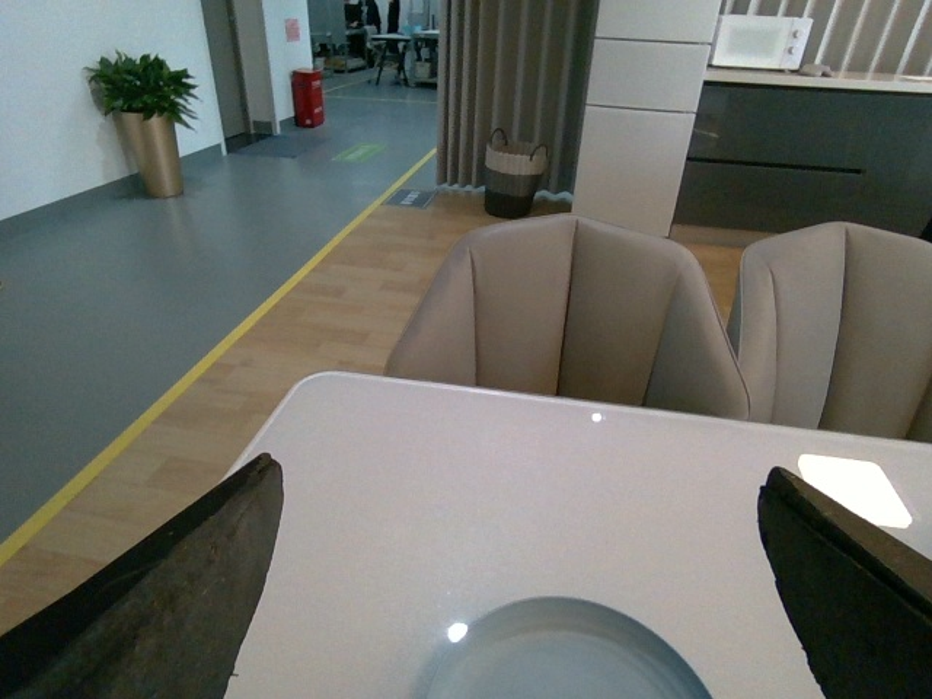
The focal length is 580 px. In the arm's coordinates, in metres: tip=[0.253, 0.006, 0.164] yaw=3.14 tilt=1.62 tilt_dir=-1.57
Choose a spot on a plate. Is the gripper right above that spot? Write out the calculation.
Plate: pixel (542, 647)
Spot straight below the gripper: below the picture
Gap right in the picture ≈ 0.061 m
Gap up in the picture ≈ 0.205 m
Picture right, in the arm's axes = (cos(yaw), sin(yaw)) = (cos(3.14), sin(3.14)) = (-1.000, 0.002)
Picture up, in the arm's axes = (-sin(yaw), cos(yaw)) = (-0.002, -1.000)
Move = gap right × picture right + gap up × picture up = 0.061 × (-1.000, 0.002) + 0.205 × (-0.002, -1.000) = (-0.061, -0.205) m
Goal = tip + move = (0.253, 0.006) + (-0.061, -0.205) = (0.192, -0.199) m
Distance to move = √((-0.061)² + (-0.205)²) = 0.214 m
Lined up (within 0.02 m)? 0.214 ≥ 0.02, so no
